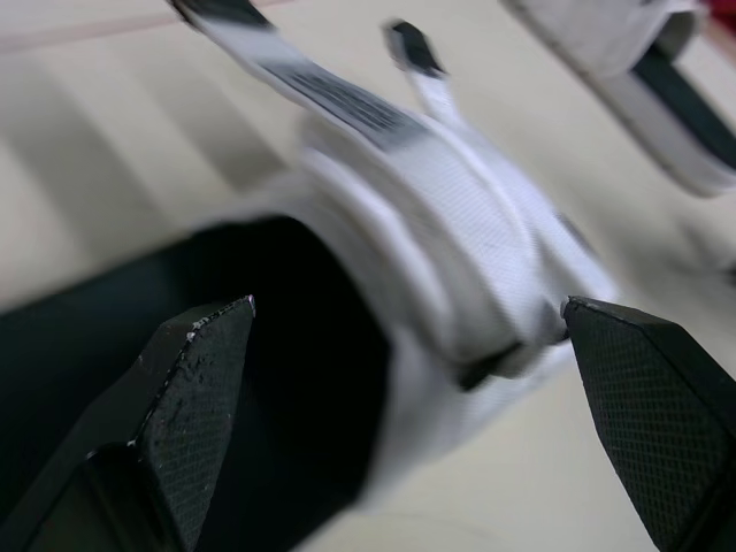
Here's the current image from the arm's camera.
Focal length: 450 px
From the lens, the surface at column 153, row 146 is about 7 in away.
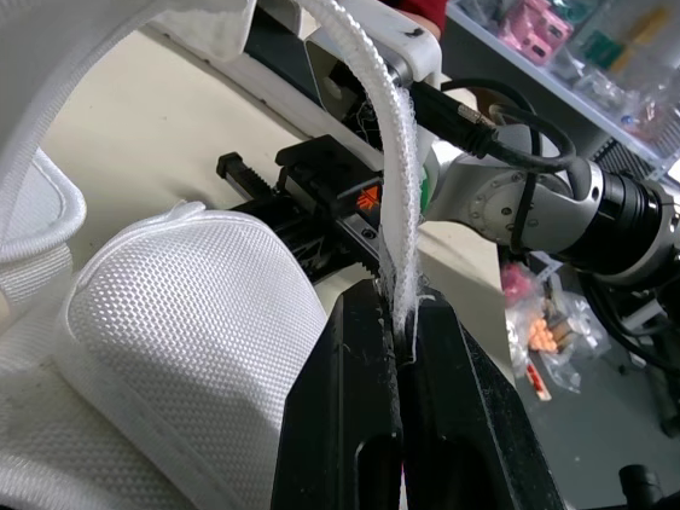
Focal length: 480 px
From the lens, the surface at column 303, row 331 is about 6 in away.
